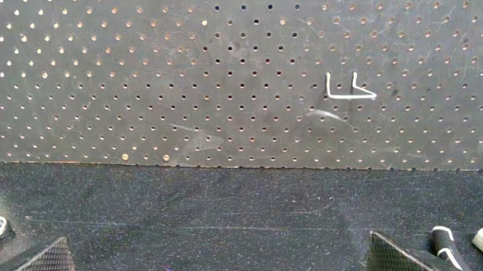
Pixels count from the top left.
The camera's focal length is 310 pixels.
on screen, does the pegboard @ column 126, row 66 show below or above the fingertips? In the photo, the pegboard @ column 126, row 66 is above the fingertips.
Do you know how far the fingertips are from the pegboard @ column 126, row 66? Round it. Something like 11 inches.
